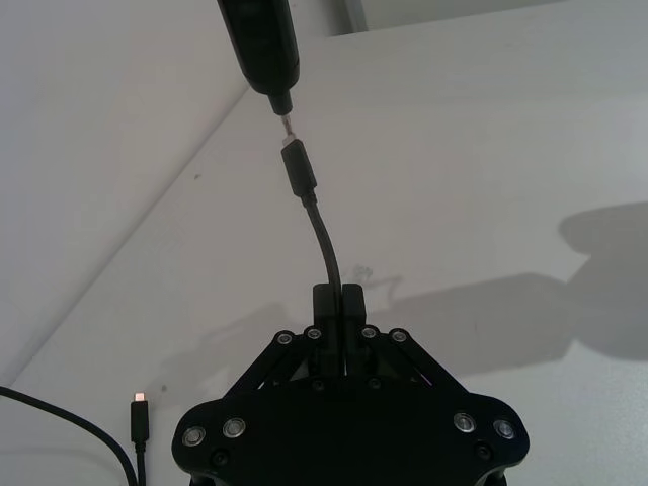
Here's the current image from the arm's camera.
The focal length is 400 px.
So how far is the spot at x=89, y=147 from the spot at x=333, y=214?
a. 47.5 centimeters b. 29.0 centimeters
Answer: b
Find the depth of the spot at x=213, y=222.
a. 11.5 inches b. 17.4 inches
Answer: b
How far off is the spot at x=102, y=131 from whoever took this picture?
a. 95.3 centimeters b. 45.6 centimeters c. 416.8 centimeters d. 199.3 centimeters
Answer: b
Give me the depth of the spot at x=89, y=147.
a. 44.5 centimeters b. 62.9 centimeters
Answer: a
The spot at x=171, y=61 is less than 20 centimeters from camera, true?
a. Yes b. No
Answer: b
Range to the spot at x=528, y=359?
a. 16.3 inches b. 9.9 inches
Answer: b
